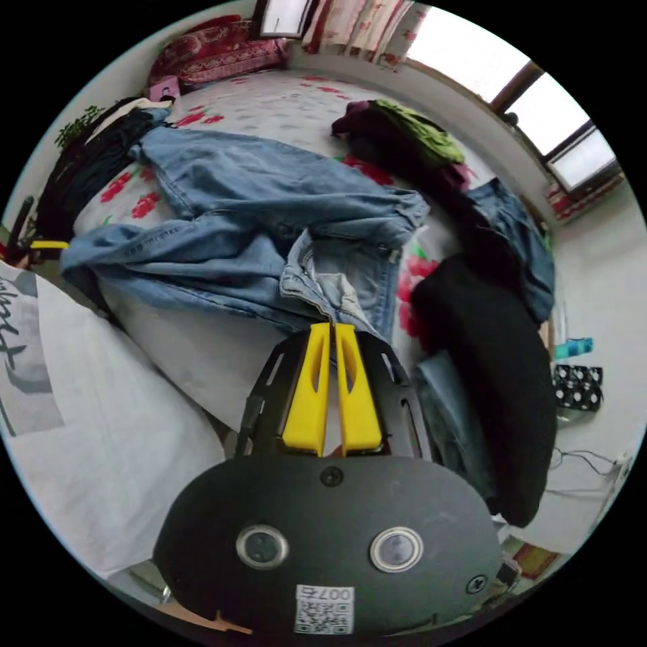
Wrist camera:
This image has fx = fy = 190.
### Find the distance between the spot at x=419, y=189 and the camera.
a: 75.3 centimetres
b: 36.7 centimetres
b

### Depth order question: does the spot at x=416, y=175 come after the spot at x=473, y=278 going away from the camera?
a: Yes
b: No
a

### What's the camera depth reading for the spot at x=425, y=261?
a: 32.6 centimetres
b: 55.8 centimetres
a

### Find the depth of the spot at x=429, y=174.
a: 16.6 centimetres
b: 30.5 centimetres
b

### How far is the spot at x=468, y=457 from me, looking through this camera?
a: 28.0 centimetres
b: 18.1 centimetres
b

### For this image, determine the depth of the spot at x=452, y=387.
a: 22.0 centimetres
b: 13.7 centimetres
a

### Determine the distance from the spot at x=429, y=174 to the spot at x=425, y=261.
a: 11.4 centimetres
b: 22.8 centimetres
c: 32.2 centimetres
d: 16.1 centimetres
b

